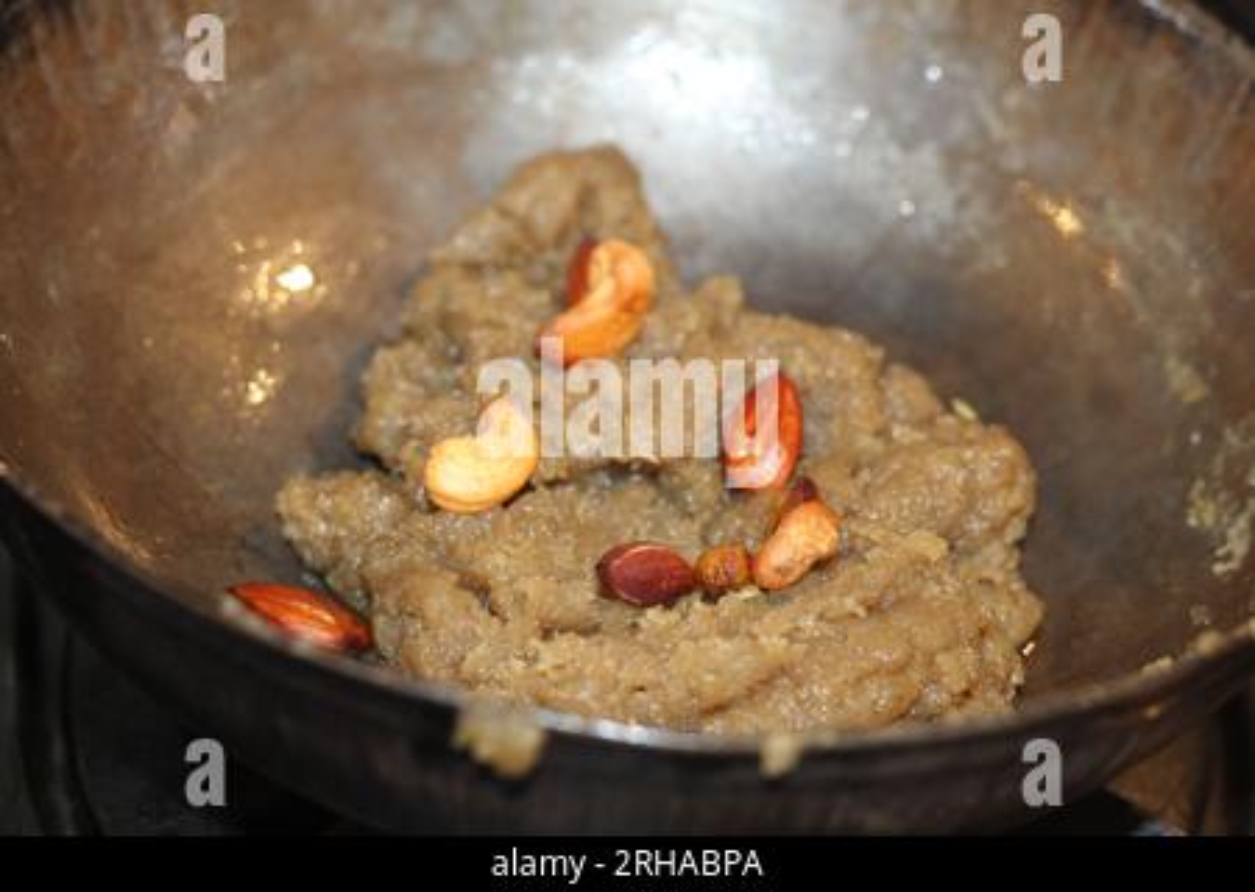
Using depth, how far is the cashew nut at (x=483, y=461) from the nut garnish at (x=305, y=614)?
It comes to 3.8 centimetres.
Depth reading at the nut garnish at (x=305, y=614)?
39.7 centimetres or so.
Find the depth of the point at (x=207, y=500).
It's 42.0 centimetres away.
